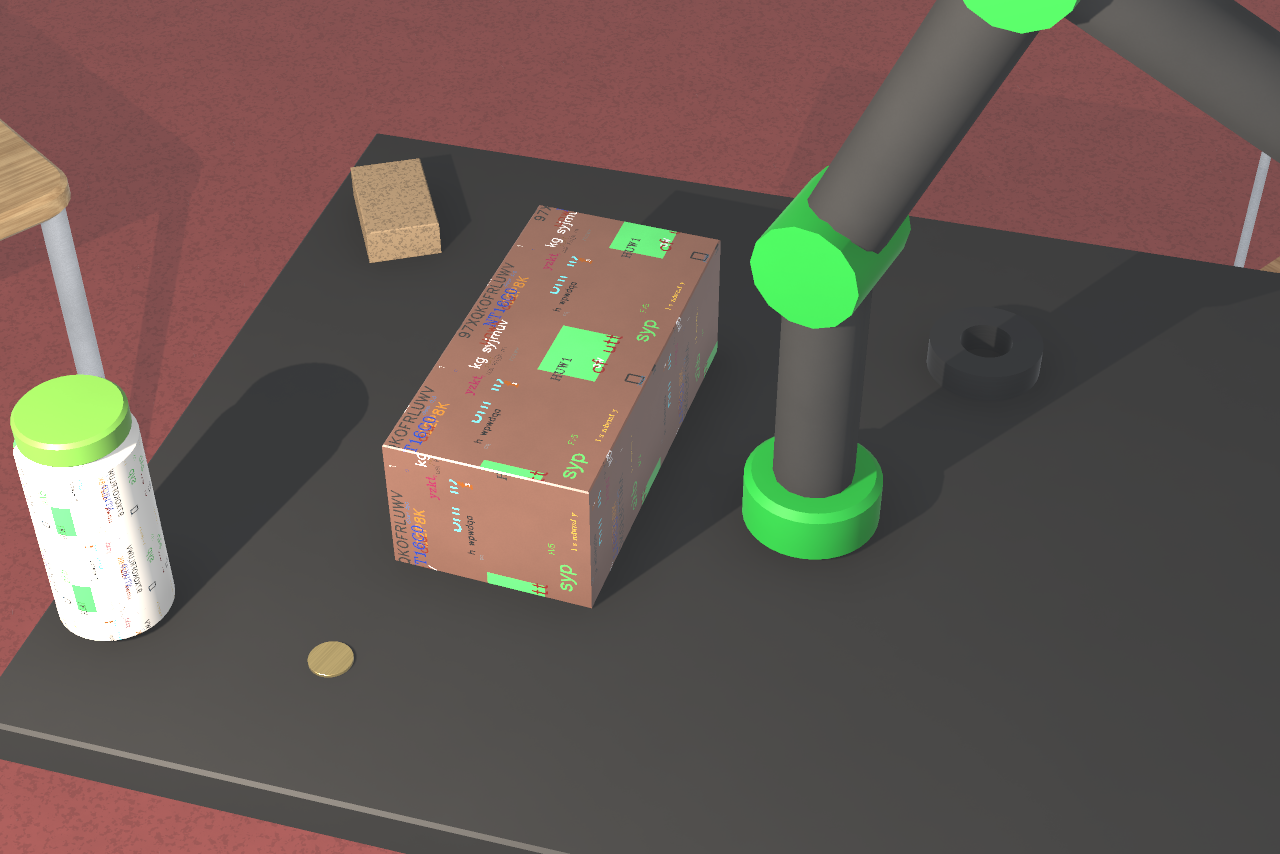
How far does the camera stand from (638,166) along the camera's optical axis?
9.406ft

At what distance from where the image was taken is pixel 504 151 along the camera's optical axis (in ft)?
9.505

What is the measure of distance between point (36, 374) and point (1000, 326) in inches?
64.39

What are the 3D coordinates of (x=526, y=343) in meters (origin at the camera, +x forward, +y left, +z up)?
(1.092, 0.063, 0.046)

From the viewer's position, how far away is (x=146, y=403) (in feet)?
8.092

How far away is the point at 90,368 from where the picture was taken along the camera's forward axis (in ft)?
7.086

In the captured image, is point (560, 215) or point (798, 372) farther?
point (560, 215)

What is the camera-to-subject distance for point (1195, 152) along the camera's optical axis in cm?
289.4

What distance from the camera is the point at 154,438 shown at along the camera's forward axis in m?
2.417

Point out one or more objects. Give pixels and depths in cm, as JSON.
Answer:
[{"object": "jar", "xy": [92, 506], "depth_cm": 97.0}]

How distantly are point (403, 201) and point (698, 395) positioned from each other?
25.8 centimetres

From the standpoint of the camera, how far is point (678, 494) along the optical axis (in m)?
1.125

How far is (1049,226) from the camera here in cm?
275.3

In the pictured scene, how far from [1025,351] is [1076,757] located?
299mm

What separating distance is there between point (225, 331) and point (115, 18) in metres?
0.875

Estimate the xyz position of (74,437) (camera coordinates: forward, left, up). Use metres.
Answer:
(0.950, 0.274, -0.005)

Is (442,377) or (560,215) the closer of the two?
(442,377)

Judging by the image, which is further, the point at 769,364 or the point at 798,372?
the point at 769,364
